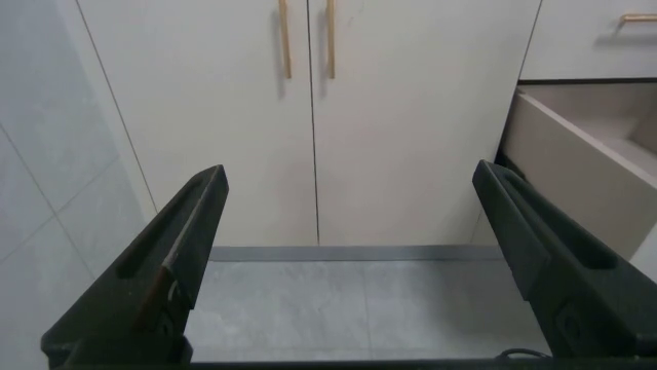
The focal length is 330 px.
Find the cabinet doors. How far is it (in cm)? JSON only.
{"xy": [307, 113], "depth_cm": 67.7}
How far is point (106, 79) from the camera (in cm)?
62.9
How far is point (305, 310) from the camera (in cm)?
84.8
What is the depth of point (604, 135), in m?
0.714
